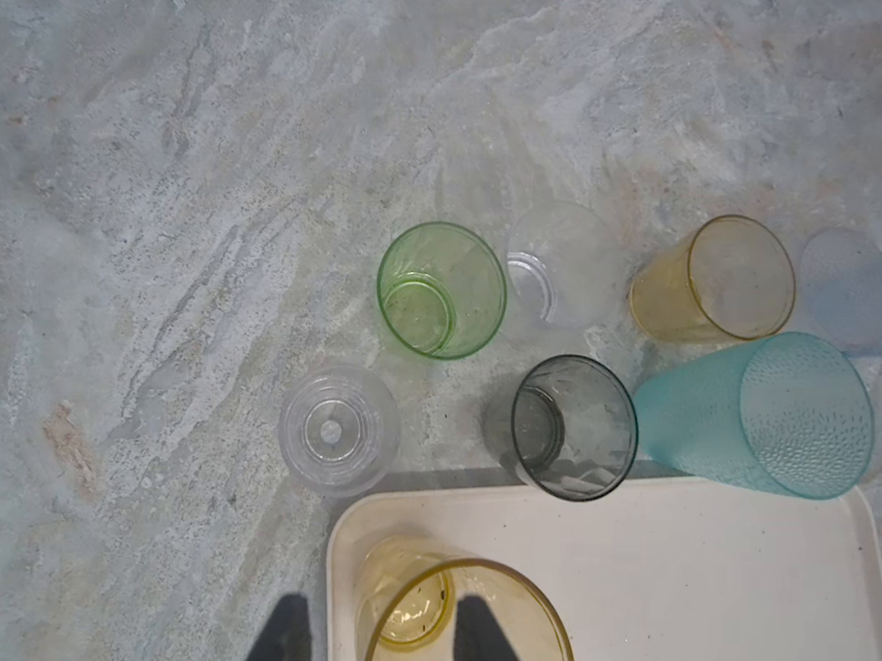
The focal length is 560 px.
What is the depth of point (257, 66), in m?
0.399
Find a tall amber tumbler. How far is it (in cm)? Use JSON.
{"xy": [715, 291], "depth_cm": 33.7}
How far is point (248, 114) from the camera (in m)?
0.391
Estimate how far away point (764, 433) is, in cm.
28.2
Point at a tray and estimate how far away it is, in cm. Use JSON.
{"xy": [715, 591], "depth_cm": 37.1}
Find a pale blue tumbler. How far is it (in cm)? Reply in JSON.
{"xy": [760, 417], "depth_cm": 28.4}
